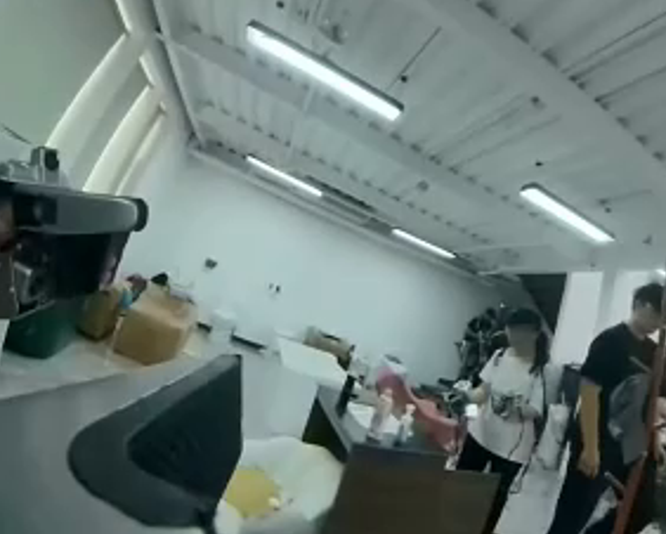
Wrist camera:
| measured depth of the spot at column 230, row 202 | 5869 mm |
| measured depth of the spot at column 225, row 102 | 4393 mm |
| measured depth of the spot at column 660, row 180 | 1805 mm |
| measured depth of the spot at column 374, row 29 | 2016 mm |
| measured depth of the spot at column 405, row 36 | 1946 mm |
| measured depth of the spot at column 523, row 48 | 1502 mm |
